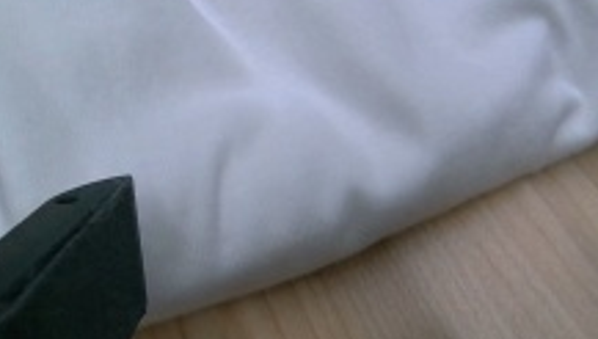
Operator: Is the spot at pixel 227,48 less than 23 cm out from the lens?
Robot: Yes.
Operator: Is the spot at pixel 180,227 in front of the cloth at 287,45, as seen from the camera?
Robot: Yes.
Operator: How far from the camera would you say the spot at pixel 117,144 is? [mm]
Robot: Approximately 113 mm.
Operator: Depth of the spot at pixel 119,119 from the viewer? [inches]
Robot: Estimated at 4.5 in.
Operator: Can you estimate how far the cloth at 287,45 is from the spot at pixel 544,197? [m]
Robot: roughly 0.075 m
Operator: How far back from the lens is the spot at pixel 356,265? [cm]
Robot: Estimated at 13.7 cm.
